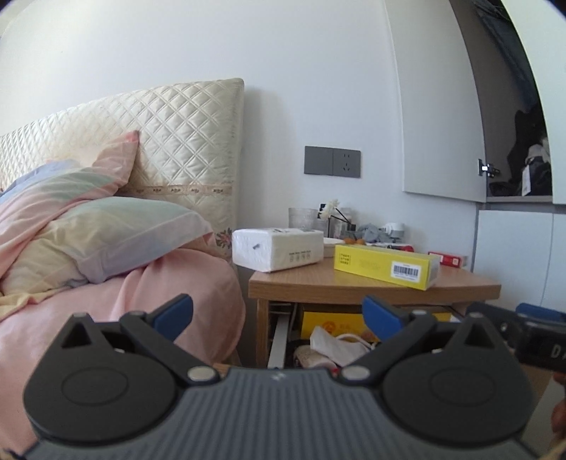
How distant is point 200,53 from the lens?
0.71 meters

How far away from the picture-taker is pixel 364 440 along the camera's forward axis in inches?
1.44

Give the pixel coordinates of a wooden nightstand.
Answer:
[371, 288]

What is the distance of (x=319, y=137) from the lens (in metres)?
0.74

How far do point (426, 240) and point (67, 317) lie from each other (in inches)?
35.10

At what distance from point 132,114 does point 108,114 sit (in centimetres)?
11.1

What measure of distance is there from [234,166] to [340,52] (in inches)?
21.09

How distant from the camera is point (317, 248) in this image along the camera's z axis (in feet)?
1.46

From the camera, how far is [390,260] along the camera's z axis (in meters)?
0.34

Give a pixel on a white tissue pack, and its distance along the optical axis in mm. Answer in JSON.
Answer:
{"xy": [277, 247], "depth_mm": 367}

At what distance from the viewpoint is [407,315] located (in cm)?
9.7

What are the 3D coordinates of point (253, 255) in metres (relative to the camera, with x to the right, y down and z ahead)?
(-0.040, 0.030, 0.383)

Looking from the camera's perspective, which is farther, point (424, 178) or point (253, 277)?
point (424, 178)

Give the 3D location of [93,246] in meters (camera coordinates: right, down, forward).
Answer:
(-0.252, 0.015, 0.286)

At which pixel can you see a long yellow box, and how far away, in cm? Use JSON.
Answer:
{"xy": [387, 265], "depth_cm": 33.8}

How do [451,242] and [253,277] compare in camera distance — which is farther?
[451,242]

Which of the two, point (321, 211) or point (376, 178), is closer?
point (321, 211)

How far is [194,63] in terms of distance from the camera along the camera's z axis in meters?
0.72

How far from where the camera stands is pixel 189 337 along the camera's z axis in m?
0.30

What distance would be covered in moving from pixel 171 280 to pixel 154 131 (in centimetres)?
47.3
